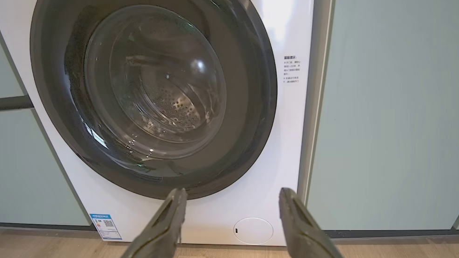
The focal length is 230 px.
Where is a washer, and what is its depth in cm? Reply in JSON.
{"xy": [163, 70], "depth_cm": 47.7}
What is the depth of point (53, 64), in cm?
44.5
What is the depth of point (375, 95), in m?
0.47
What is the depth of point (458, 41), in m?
0.41
